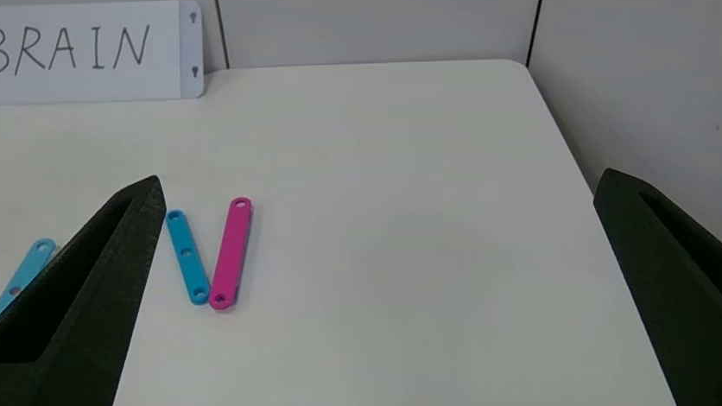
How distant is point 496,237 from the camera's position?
19.58 inches

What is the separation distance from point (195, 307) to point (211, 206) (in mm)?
122

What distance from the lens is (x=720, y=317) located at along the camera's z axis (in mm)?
86

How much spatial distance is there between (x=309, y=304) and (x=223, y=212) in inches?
5.62

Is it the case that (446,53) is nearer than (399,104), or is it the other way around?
(399,104)

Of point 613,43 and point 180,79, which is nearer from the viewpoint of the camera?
point 613,43

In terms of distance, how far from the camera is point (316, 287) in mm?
458

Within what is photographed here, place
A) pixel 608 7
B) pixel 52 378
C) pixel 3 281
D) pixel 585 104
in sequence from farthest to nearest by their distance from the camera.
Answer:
1. pixel 585 104
2. pixel 608 7
3. pixel 3 281
4. pixel 52 378

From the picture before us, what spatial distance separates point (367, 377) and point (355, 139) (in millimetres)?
290

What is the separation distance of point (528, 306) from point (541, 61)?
1.275 feet

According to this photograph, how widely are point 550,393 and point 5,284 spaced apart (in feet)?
1.458

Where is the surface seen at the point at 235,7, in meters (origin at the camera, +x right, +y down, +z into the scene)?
(-0.153, -0.237, 0.680)

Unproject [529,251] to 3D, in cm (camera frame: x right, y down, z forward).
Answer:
(14.3, 4.2, 48.4)

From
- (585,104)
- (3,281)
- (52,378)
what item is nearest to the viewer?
(52,378)

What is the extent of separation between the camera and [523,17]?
704 mm

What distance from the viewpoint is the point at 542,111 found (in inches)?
25.37

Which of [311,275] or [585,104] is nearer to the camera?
[311,275]

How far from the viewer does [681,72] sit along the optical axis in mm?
504

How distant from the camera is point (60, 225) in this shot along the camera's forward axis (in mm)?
519

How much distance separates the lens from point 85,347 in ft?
0.276

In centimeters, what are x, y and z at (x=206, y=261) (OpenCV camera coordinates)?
(-13.4, 5.1, 48.2)

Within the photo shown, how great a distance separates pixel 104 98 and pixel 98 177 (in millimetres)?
153

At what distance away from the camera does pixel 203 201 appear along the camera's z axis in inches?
21.25
